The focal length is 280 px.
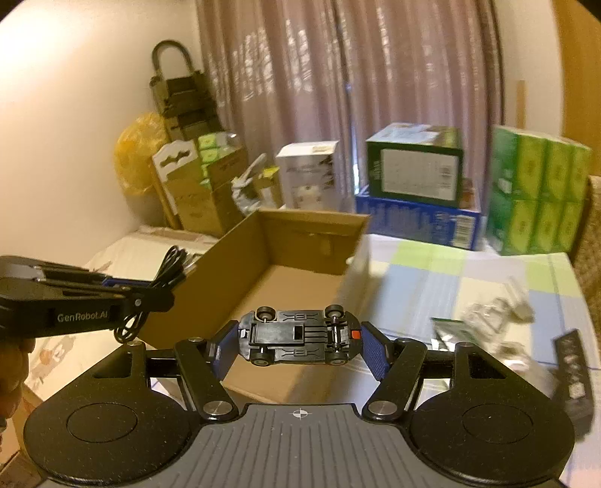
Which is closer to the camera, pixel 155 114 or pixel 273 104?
pixel 155 114

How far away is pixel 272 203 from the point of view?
1272mm

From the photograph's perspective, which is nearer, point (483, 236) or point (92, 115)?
point (483, 236)

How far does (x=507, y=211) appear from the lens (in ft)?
1.466

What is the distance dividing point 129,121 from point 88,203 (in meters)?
0.567

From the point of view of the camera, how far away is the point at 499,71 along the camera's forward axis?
87.0 centimetres

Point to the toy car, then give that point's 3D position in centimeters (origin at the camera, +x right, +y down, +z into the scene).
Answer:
(299, 335), at (0.0, 3.5, 12.8)

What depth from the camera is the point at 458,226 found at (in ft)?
1.698

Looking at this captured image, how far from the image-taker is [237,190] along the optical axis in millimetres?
1260

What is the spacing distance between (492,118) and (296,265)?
4.269 feet

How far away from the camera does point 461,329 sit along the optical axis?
1.139 ft

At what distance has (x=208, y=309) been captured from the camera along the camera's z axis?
0.424 metres

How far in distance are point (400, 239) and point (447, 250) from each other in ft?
0.361

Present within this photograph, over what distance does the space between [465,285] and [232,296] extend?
423 millimetres

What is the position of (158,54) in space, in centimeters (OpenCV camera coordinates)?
(-96.9, -141.1, 136.6)

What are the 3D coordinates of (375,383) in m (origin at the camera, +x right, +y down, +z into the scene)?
(0.100, 0.163, 0.336)

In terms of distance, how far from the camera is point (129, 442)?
40 mm

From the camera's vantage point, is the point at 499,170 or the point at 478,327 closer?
the point at 478,327
